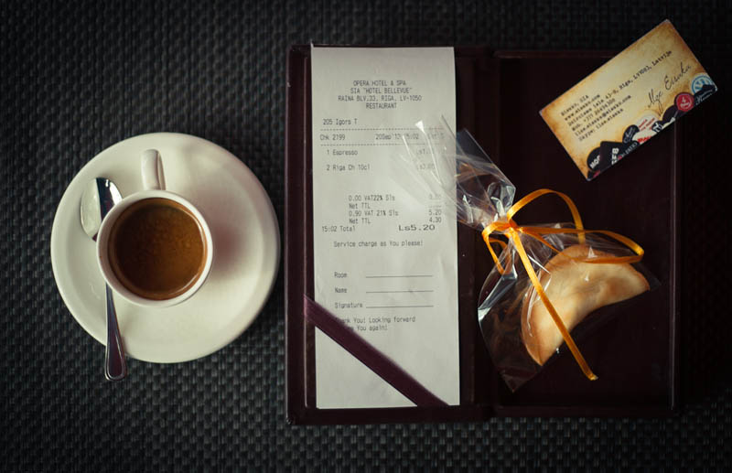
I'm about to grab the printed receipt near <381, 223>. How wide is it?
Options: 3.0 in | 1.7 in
3.0 in
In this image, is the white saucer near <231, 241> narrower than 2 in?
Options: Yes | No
No
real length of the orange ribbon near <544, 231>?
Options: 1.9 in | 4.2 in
4.2 in
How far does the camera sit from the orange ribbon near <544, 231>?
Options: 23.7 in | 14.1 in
14.1 in
